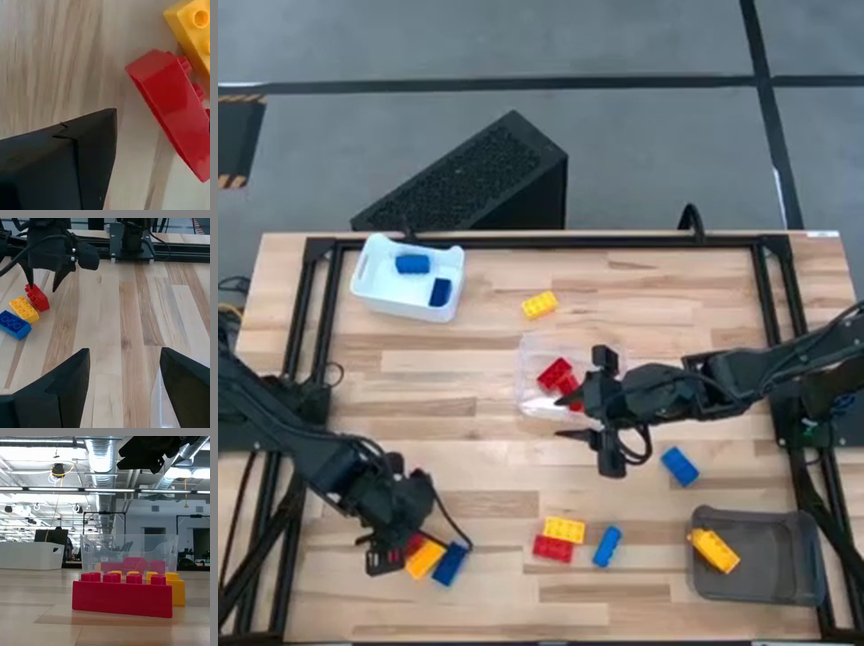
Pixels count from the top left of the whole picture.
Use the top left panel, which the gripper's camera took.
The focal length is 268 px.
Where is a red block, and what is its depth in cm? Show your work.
Pixel: (172, 109)
Edge pixels: (161, 126), (202, 101)
Span in the image = √((202 − 161)² + (126 − 101)²) = 48 px
True span ≈ 2.3 cm
Distance from the camera = focal length × true span ÷ span in the image = 268 × 2.3 ÷ 48 = 12.8 cm
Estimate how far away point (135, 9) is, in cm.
13.3
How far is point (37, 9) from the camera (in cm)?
12.1
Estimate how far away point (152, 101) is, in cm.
11.9
